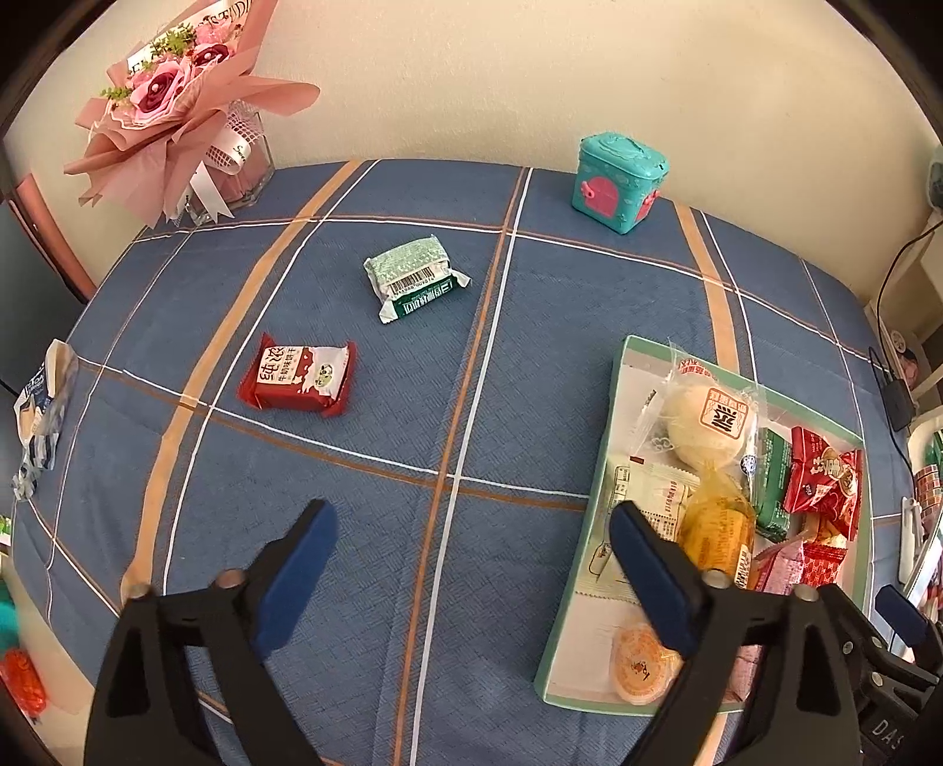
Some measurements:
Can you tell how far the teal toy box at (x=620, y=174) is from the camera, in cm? About 26.3 centimeters.
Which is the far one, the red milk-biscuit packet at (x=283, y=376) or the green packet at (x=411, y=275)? The green packet, I'd say.
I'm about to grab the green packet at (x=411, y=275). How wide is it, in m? Approximately 0.060 meters.
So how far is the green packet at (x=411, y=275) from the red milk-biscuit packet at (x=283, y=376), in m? It comes to 0.117 meters.
